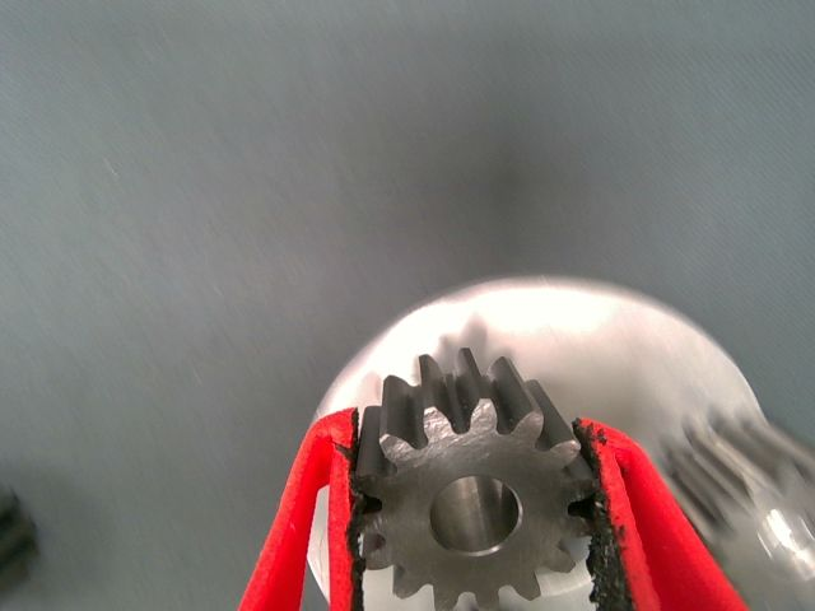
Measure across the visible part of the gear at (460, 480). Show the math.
Actual span ≈ 3.8 cm
Edges: (359, 487), (590, 472)
Span in pixels = √((590 − 359)² + (487 − 472)²) = 231 px
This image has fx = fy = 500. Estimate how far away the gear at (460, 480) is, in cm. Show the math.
Depth = focal length × actual span ÷ span in pixels = 500 × 3.8 ÷ 231 = 8.2 cm
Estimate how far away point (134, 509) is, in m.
0.152
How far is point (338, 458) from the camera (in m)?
0.081
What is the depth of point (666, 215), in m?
0.137
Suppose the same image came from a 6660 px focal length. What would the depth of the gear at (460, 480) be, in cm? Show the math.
Depth = focal length × actual span ÷ span in pixels = 6660 × 3.8 ÷ 231 = 109.6 cm
